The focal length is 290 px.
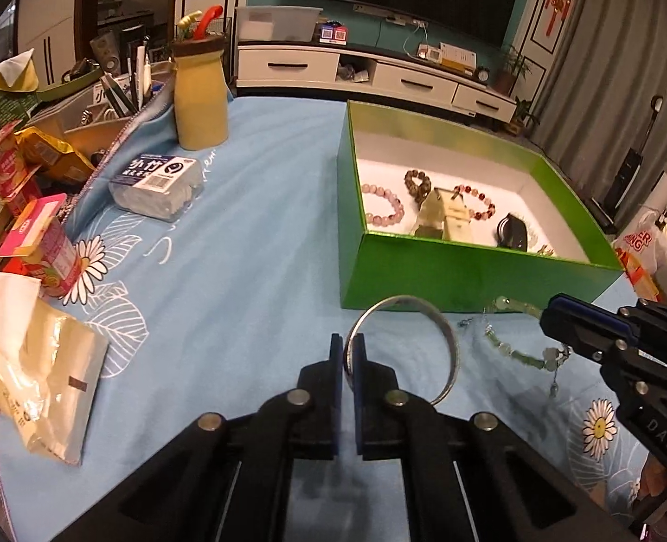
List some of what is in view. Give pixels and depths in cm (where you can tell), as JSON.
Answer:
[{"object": "paper bag", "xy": [35, 374]}, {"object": "open green box", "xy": [462, 272], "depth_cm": 16.1}, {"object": "yellow bottle", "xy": [200, 105], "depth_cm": 26.1}, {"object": "blue flowered cloth", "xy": [234, 262], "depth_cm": 20.1}, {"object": "silver bangle", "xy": [450, 340]}, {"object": "white packet box", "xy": [158, 186], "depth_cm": 20.3}]

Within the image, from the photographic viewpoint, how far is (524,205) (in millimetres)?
326

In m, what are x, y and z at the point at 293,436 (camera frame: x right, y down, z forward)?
(-0.011, 0.045, 0.068)

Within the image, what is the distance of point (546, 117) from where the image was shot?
70.71 inches

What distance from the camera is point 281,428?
6.6 centimetres

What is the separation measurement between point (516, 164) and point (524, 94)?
249.6 cm

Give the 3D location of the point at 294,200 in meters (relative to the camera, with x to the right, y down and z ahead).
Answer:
(-0.036, -0.065, 0.255)

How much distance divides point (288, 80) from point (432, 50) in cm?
106.8

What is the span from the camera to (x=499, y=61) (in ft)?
5.06

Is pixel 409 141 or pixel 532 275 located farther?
pixel 409 141

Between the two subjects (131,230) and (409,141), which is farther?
(409,141)

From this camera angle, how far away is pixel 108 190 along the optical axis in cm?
20.6

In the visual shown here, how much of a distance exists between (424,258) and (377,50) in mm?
1920

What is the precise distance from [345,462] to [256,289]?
12.5 cm

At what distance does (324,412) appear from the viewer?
0.07 m

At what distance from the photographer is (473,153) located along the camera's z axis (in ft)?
0.98

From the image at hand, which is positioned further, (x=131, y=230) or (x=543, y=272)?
(x=131, y=230)

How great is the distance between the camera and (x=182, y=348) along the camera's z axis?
0.16 meters
